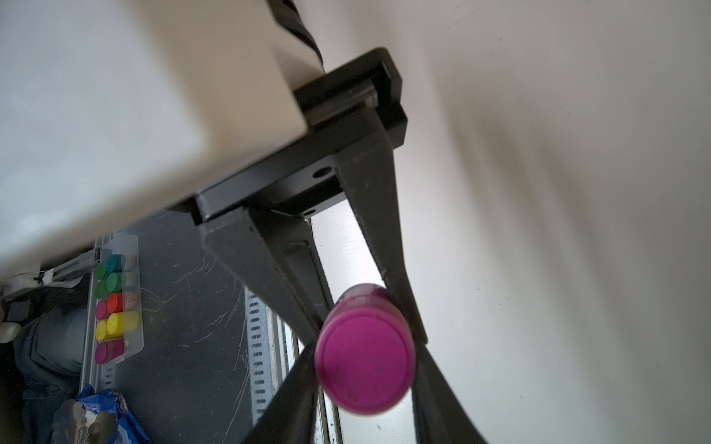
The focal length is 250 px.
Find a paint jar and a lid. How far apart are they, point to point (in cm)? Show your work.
Paint jar: at (360, 298), depth ≈ 8.9 cm
Lid: at (364, 359), depth ≈ 8.1 cm
Difference across the image ≈ 1.6 cm
Depth difference = 8.9 - 8.1 = 0.8 cm
Distance = √(difference across the image² + depth difference²) = √(1.6² + 0.8²) = 1.8 cm
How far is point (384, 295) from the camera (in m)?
0.095
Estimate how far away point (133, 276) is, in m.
0.482
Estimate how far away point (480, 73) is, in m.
0.299
